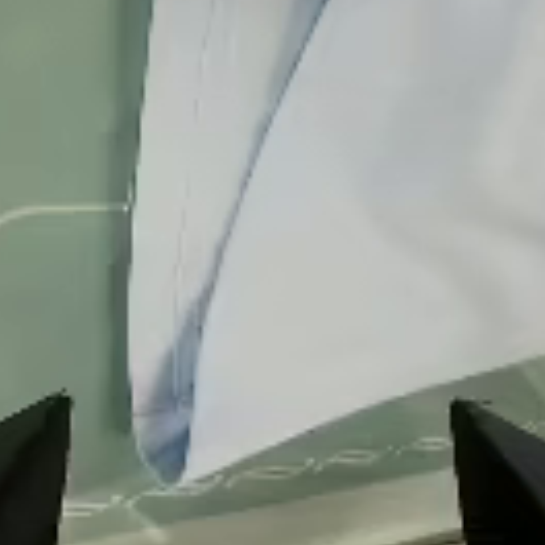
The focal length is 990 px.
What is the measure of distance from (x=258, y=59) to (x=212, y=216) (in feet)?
0.140

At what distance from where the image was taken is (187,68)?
0.217 metres

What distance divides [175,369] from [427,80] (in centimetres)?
10.2

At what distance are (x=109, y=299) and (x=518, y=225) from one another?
0.129 meters

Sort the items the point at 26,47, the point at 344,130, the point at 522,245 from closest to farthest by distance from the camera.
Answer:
the point at 26,47 → the point at 344,130 → the point at 522,245

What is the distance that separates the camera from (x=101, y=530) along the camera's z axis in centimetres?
31.5

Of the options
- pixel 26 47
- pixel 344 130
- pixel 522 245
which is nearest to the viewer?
pixel 26 47

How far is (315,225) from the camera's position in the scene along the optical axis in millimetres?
262

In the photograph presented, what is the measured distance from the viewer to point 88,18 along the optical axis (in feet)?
0.658

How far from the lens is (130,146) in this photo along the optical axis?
0.737ft

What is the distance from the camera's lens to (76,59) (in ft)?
0.673

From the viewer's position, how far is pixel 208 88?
222mm

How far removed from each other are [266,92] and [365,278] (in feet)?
0.247

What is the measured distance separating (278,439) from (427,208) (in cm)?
8.5

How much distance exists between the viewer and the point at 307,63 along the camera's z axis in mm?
230

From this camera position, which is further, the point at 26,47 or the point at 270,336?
the point at 270,336

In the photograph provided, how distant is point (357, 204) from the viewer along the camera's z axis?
265mm

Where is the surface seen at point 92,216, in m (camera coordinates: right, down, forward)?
(-0.042, -0.013, 0.232)

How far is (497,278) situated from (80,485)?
0.144 meters

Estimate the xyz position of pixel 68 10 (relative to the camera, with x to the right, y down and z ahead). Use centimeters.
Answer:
(-4.1, -5.2, 19.8)

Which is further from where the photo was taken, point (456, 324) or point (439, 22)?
point (456, 324)

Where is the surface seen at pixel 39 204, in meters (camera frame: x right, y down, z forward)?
(-0.052, -0.015, 0.224)

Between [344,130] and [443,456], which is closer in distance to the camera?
[344,130]
